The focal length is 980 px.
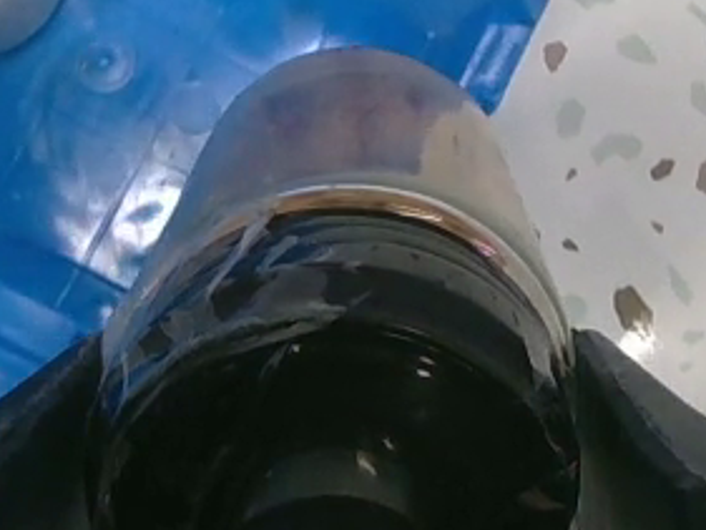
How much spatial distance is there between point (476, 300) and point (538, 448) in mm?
18

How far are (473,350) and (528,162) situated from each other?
0.248 meters

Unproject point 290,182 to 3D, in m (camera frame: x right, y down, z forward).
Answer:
(-0.009, -0.012, 0.136)

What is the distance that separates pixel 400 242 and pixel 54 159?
0.747 feet

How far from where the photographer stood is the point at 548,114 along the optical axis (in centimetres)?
34.7

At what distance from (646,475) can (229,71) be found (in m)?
0.258

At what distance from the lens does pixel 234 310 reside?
0.111 metres

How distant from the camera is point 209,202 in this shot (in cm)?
14.4

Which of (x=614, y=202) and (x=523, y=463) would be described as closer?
(x=523, y=463)

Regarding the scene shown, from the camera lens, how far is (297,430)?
0.354 ft

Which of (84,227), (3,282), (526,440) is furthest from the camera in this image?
(84,227)

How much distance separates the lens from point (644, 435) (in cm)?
9.9

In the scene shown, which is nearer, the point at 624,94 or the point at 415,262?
the point at 415,262

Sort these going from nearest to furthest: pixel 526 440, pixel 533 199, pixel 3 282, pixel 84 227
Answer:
pixel 526 440
pixel 3 282
pixel 84 227
pixel 533 199

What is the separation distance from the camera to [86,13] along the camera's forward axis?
0.322 meters

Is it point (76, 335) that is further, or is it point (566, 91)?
point (566, 91)

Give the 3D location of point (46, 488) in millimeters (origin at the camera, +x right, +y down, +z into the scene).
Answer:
(-33, 24, 110)

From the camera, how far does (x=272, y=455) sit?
108mm

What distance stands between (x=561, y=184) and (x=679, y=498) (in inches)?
10.70

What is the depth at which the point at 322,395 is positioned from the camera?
0.351ft

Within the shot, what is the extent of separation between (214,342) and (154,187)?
22.6 centimetres

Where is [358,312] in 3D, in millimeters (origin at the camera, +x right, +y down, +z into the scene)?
(1, 5, 107)

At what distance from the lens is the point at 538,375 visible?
11.4cm
